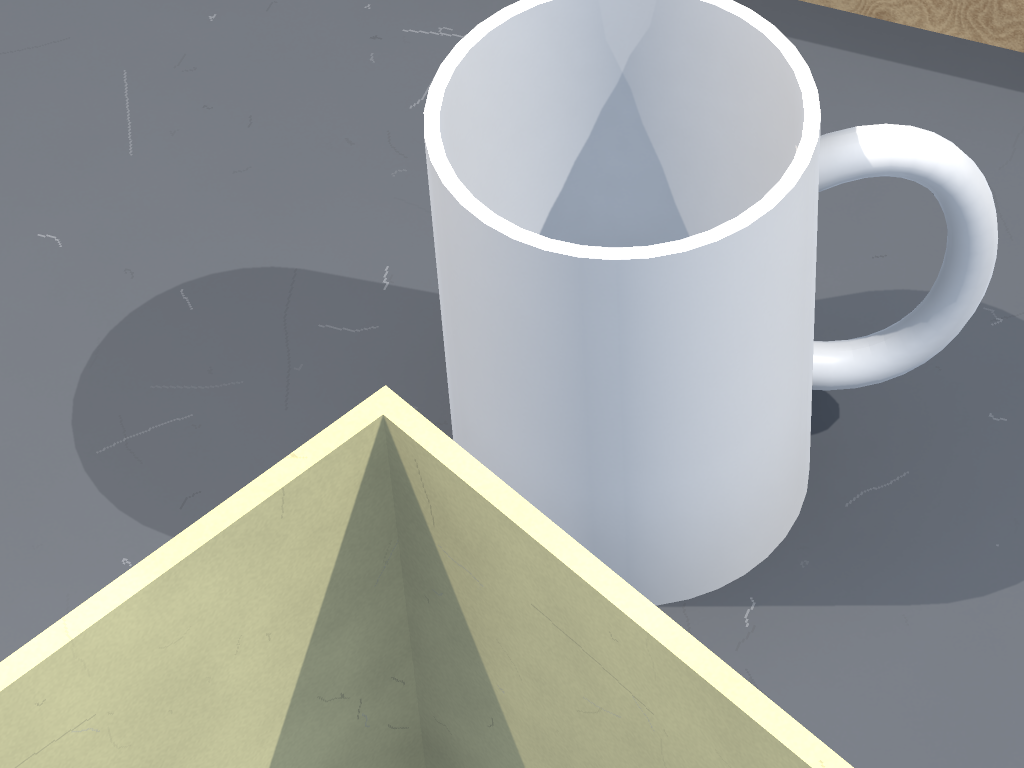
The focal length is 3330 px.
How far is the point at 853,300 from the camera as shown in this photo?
72.0 centimetres

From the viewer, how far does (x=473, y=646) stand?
575 millimetres

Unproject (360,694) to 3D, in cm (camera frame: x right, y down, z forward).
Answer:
(-2.7, 5.5, 59.5)

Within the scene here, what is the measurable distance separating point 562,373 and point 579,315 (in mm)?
18

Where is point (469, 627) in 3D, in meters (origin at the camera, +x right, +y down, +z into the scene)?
(-0.007, 0.042, 0.572)

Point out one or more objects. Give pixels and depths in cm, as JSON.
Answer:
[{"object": "mug", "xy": [668, 337], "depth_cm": 60.8}]

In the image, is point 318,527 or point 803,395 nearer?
point 318,527

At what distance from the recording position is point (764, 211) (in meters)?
0.597

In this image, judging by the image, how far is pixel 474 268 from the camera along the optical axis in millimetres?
612

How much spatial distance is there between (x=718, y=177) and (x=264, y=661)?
0.159 metres

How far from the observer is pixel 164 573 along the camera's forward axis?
529mm

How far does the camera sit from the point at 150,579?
529 millimetres

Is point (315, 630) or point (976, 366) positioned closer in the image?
point (315, 630)

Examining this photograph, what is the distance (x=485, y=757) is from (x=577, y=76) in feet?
0.456

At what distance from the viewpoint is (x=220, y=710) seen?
0.564 meters

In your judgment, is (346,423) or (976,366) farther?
(976,366)

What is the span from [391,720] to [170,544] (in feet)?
0.293

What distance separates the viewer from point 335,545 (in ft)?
1.840
